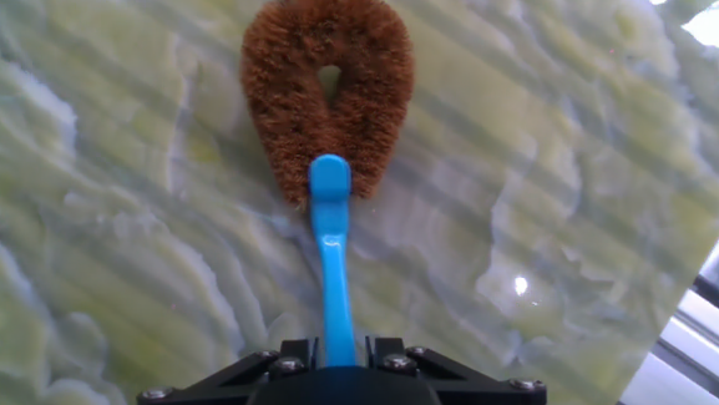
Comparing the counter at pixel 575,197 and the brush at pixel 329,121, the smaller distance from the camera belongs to the brush.
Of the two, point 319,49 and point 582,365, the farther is point 582,365.
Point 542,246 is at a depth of 0.299 m.
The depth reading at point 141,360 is 0.286 m.
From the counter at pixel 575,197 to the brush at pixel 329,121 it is 0.139 m.
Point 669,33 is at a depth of 0.306 m.
